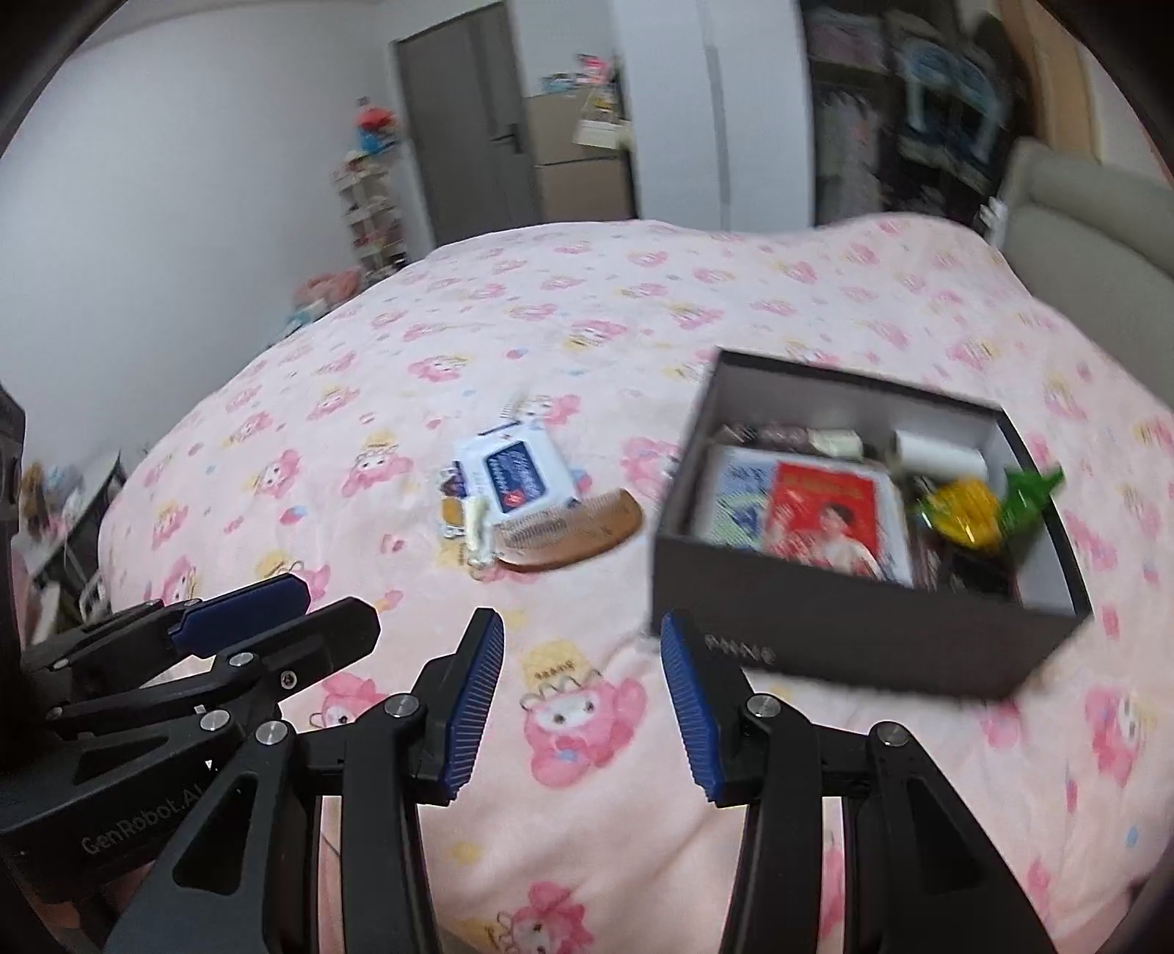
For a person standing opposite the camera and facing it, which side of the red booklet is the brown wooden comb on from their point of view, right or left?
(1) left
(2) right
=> (2)
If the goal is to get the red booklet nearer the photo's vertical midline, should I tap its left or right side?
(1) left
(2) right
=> (2)
